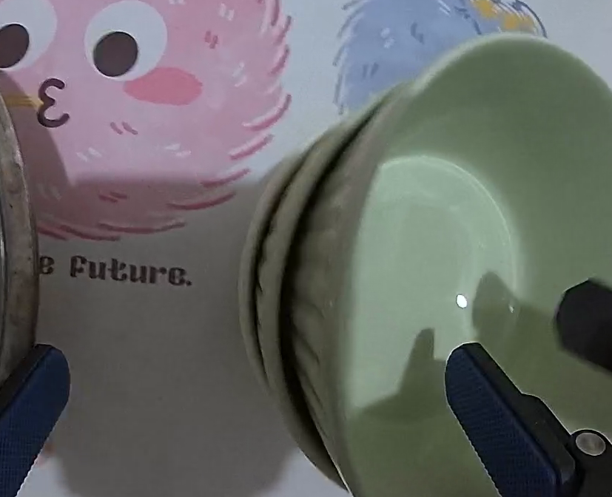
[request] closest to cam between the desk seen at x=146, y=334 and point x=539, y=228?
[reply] Point x=539, y=228 is nearer.
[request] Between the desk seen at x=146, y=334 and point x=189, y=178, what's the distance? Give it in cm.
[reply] Looks like 6 centimetres.
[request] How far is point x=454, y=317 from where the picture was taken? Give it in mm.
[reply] 137 millimetres from the camera.
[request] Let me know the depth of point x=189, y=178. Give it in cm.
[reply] The depth is 17 centimetres.
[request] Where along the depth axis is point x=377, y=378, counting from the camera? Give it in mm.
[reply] Somewhere near 128 millimetres.
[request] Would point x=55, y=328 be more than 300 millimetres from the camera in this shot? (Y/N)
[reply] N
